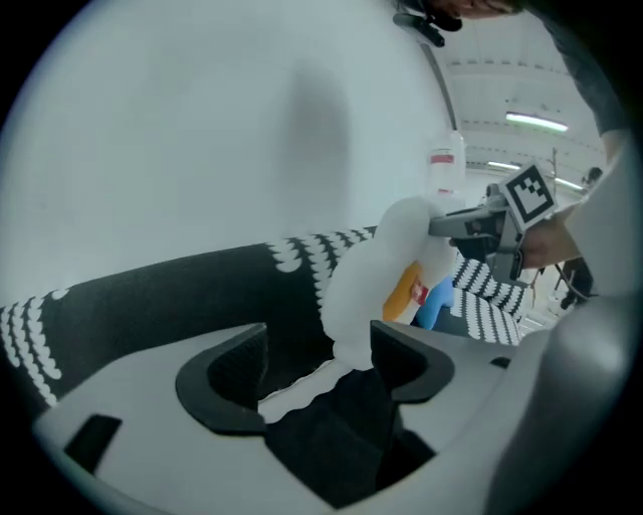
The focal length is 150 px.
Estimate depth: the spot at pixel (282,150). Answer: roughly 25.4 cm
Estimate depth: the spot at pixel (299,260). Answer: roughly 27.8 cm
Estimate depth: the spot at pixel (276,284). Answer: roughly 23.5 cm
